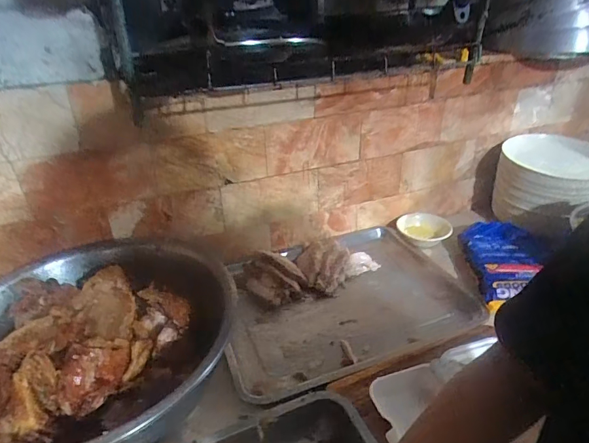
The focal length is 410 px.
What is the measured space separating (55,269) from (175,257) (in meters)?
0.192

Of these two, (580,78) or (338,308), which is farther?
(580,78)

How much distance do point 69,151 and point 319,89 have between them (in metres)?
0.414

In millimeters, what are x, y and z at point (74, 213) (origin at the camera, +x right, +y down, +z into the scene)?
(-370, -13, 697)

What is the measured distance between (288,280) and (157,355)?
0.914 ft

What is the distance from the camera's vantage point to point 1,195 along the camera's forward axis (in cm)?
63.8

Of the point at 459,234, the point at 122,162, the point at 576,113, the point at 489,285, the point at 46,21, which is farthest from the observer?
the point at 576,113

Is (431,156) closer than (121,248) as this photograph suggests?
No

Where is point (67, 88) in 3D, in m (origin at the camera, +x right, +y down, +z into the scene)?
(-0.333, -0.194, 0.608)

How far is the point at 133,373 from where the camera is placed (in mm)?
563

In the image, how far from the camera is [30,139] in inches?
23.96

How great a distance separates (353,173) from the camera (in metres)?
0.877

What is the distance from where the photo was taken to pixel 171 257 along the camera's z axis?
744mm

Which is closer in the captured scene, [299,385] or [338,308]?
[299,385]

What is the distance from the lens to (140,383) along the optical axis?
1.818ft

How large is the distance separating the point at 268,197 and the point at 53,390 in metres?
0.470

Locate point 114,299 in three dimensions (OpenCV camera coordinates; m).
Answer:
(-0.264, 0.115, 0.608)

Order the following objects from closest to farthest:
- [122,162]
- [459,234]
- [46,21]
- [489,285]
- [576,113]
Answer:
[46,21]
[122,162]
[489,285]
[459,234]
[576,113]

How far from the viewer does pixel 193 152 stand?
2.354 feet

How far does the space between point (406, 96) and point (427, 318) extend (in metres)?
0.426

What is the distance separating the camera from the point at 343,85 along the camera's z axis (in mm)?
728

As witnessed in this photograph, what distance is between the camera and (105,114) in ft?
2.063

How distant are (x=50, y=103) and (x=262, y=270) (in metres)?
0.443
